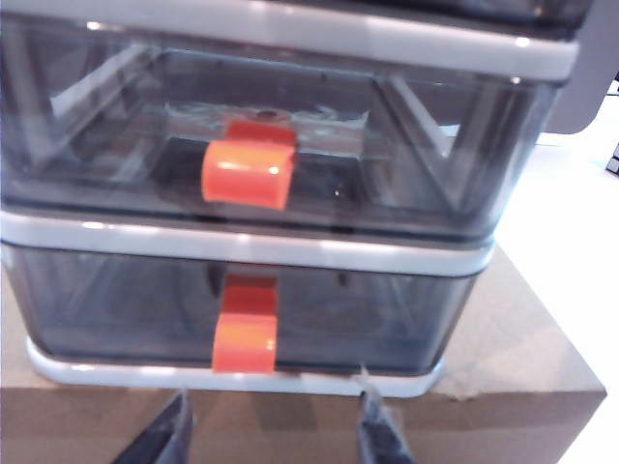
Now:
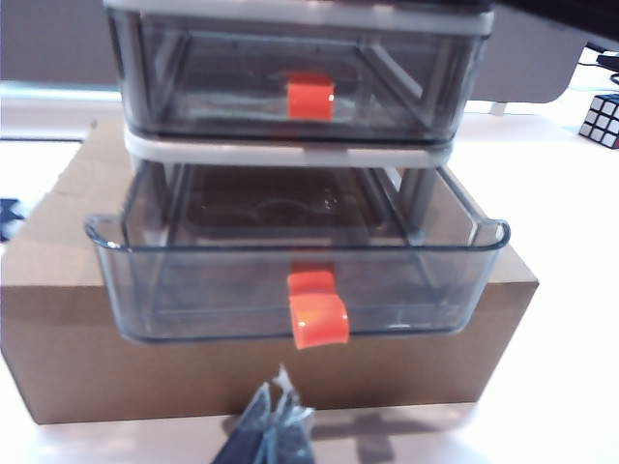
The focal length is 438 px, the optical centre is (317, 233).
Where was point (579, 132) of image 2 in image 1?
[607, 168]
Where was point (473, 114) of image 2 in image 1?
hidden
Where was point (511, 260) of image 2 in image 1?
[564, 356]
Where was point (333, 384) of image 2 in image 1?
out of view
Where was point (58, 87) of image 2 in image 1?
hidden
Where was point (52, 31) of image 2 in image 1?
hidden
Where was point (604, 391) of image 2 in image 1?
out of view
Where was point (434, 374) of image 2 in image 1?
out of view
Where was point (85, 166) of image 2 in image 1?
hidden
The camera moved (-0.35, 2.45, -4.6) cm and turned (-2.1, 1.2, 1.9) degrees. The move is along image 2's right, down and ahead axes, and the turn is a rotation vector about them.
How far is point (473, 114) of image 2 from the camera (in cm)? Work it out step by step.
Same point in image 1: hidden, so can't triangulate
Depth by eye ≈ 72.4 cm
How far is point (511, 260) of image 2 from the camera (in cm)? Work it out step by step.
Same point in image 1: (564, 356)
Lens distortion: small
Without the rotation = (564, 356) rotated by (2.1, -1.2, -1.9) degrees = (553, 330)
Parallax in y = 330 - 260 = 70 px
Pixels from centre = 330 - 233 = 97 px
Depth = (focal length * move down - pixels from centre * move ahead) / parallax = (438 * 2.45 - 97 * (-4.6)) / 70 = (1073.1 - (-446.2)) / 70 = 1519.3 / 70 = 21.7 cm
